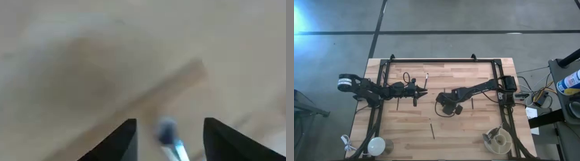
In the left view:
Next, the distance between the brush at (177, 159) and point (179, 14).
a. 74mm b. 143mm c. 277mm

a

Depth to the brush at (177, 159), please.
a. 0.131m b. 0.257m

a

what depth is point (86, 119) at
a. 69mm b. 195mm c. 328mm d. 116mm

d

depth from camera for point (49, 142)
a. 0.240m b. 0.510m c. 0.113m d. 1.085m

c

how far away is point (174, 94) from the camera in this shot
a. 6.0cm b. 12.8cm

b

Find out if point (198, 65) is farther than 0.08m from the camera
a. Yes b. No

a

